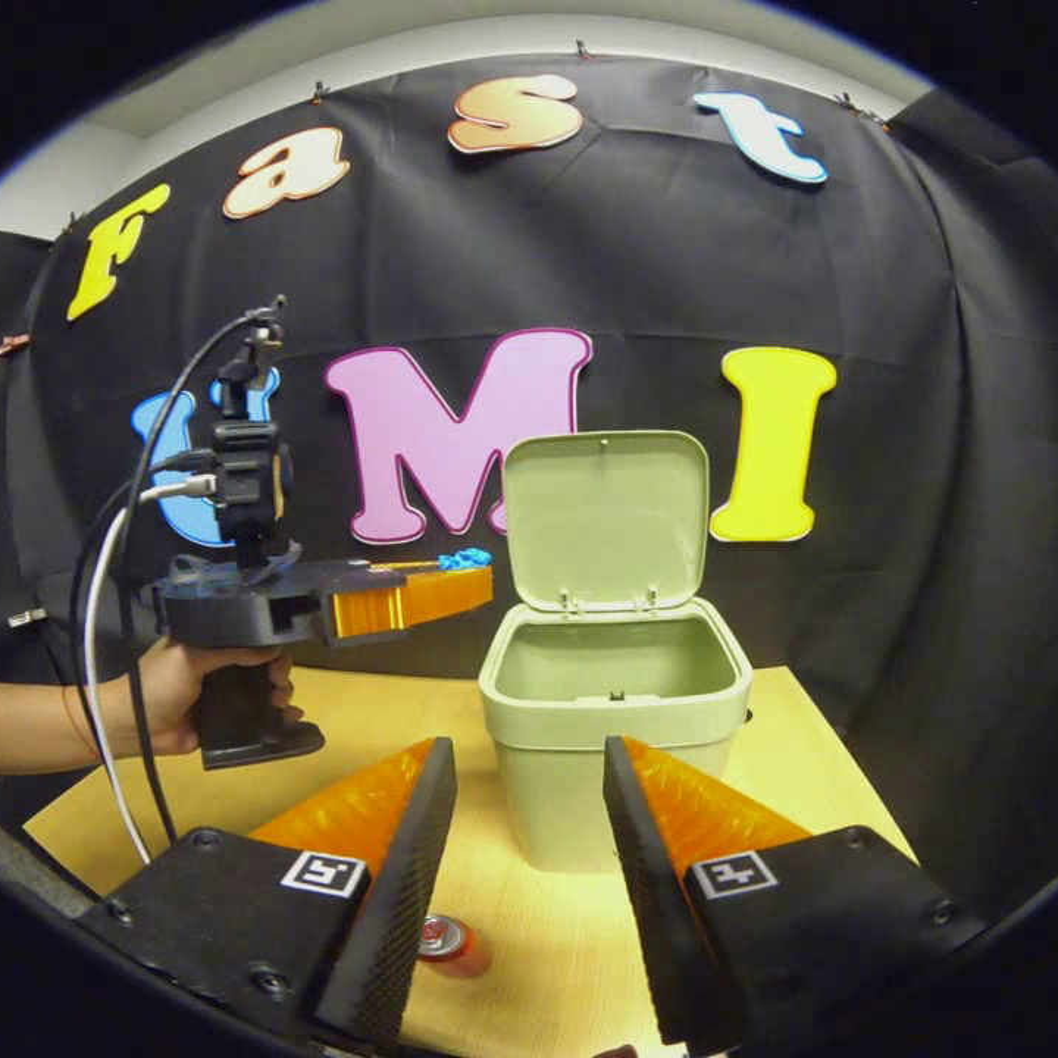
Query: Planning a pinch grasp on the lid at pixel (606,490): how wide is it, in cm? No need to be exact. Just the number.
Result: 19
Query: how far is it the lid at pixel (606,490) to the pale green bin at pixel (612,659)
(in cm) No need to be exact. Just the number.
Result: 21
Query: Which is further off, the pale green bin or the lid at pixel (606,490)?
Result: pale green bin
